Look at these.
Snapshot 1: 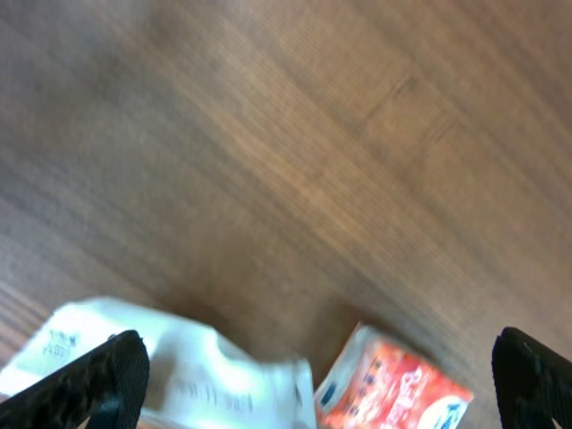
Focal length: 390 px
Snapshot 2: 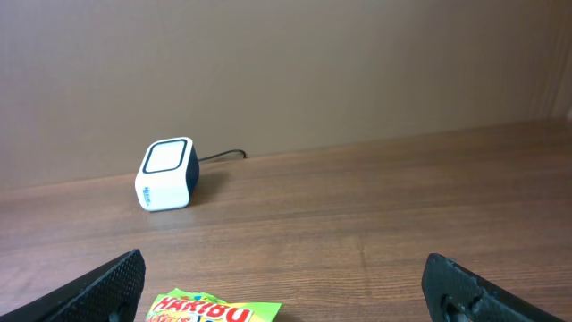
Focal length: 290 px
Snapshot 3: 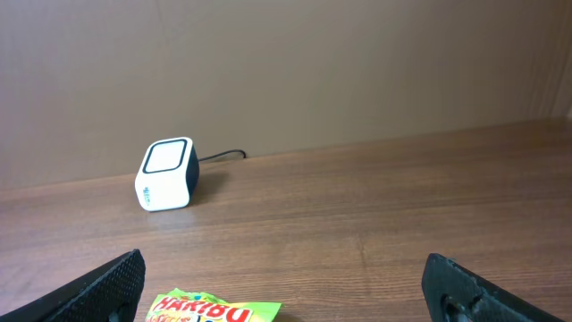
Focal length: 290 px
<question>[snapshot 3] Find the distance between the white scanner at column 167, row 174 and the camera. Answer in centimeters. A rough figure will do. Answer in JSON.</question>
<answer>{"answer_cm": 48}</answer>
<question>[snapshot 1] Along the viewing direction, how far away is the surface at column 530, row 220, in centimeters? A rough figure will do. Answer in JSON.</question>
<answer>{"answer_cm": 23}</answer>
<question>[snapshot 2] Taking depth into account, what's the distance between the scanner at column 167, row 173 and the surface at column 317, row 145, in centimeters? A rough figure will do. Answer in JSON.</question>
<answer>{"answer_cm": 31}</answer>
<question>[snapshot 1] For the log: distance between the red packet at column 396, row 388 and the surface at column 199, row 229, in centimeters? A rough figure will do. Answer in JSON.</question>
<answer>{"answer_cm": 13}</answer>
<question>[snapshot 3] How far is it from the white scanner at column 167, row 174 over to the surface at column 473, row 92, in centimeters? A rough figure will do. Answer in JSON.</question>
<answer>{"answer_cm": 60}</answer>
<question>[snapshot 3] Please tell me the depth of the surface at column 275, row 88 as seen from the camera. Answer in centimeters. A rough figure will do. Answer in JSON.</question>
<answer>{"answer_cm": 58}</answer>
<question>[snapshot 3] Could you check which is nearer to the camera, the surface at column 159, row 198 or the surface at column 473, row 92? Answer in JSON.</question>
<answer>{"answer": "surface at column 159, row 198"}</answer>
